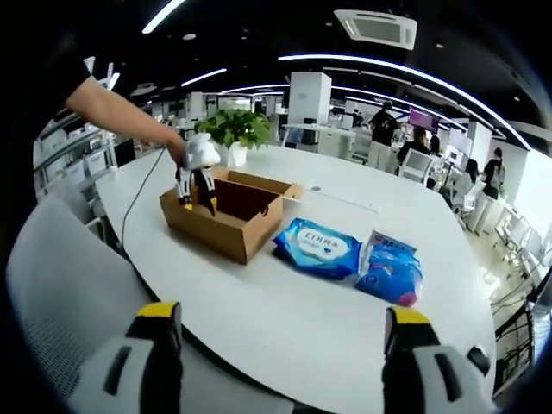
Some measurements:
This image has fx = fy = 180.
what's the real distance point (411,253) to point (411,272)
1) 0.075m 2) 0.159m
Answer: 1
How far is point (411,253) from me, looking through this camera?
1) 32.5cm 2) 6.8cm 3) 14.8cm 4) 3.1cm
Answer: 1
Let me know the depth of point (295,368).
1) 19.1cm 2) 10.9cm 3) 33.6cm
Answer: 1
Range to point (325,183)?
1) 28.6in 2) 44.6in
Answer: 1
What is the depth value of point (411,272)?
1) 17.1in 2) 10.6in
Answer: 2
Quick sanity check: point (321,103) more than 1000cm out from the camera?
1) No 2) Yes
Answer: 1
